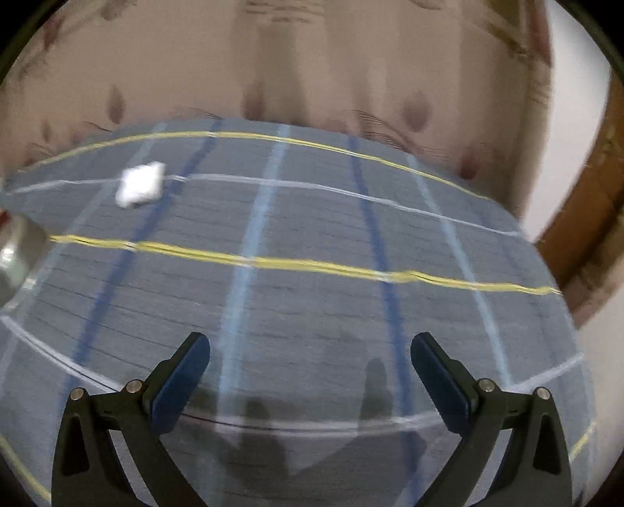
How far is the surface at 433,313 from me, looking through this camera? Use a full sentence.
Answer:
The surface at 433,313 lies at roughly 16.4 cm from the camera.
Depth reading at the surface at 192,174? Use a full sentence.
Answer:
The surface at 192,174 lies at roughly 23.4 cm from the camera.
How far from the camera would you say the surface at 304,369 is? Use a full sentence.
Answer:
In camera coordinates, the surface at 304,369 has a depth of 12.4 cm.
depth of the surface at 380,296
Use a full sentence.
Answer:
The depth of the surface at 380,296 is 16.7 cm.
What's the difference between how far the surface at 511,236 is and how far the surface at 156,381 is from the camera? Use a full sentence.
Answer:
Relative to the camera, the surface at 511,236 is deeper than the surface at 156,381 by 21.1 cm.
